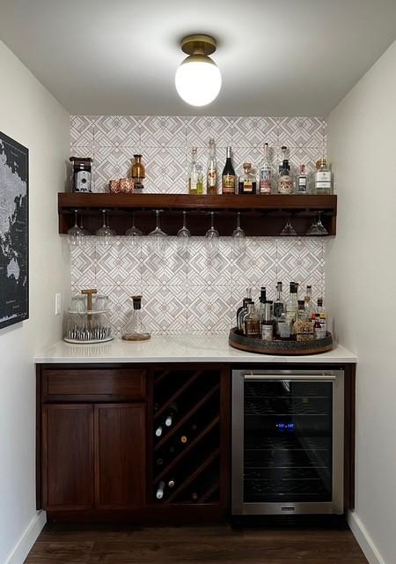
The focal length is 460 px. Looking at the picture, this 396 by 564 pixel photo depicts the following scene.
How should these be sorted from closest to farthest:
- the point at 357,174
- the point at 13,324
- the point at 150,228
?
the point at 13,324
the point at 357,174
the point at 150,228

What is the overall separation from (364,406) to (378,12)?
174cm

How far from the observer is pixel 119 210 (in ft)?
9.41

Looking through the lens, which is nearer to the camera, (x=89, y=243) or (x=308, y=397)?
(x=308, y=397)

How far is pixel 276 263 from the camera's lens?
3.10 m

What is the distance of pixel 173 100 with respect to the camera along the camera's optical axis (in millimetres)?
2729

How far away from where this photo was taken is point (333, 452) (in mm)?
2477

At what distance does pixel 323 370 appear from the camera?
2471 millimetres

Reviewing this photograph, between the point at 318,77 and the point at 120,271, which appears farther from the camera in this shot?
the point at 120,271

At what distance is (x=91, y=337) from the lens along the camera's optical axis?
2.84m

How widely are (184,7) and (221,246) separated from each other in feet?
5.28

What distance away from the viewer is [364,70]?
7.47ft

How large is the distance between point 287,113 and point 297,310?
127 cm

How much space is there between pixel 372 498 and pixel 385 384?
1.94 ft

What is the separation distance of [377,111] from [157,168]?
56.2 inches

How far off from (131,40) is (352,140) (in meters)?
1.30

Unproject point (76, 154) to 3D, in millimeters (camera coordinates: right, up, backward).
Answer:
(-803, 838, -3062)

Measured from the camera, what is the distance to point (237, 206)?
9.11ft

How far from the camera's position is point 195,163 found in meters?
3.06

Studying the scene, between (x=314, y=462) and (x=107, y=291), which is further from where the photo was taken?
(x=107, y=291)

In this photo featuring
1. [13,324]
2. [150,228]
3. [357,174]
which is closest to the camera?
[13,324]

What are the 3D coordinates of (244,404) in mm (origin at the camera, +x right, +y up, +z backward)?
(247, -656, -2484)

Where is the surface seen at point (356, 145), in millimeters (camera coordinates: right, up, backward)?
(849, 727, -2484)
